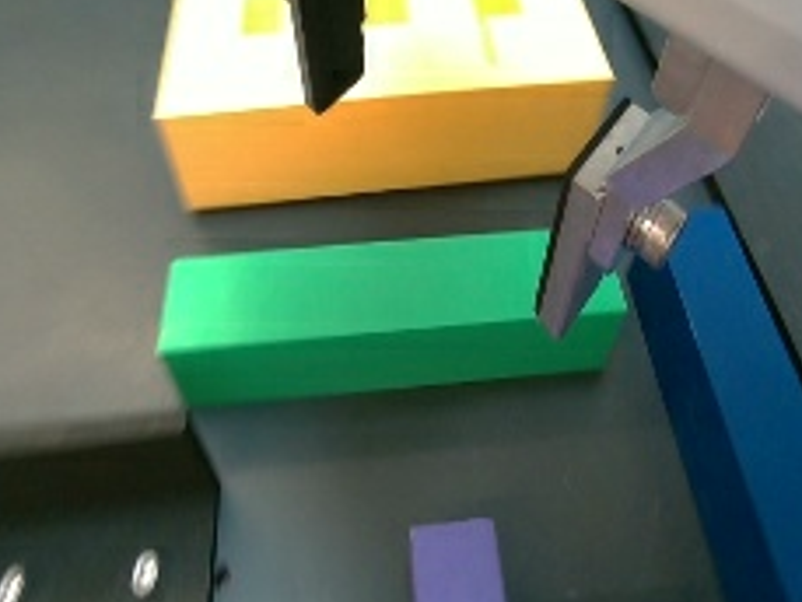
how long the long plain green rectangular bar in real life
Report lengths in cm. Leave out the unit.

19.7

